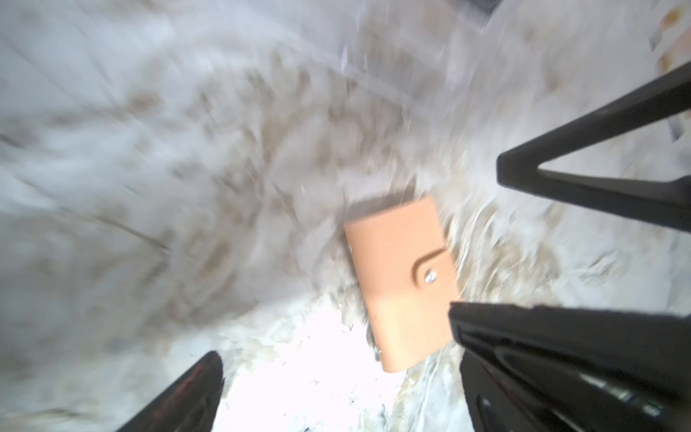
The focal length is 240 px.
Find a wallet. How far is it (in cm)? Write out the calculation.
Position in the image: (401, 257)
Edge pixels: (389, 209), (428, 355)
Apparent span = √((428 − 389)² + (355 − 209)²) = 151 px
Physical span ≈ 10.0 cm
Depth = focal length × physical span ÷ apparent span = 240 × 10.0 ÷ 151 = 15.9 cm
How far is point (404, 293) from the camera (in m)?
0.168
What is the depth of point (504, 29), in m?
0.260
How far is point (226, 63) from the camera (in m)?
0.165
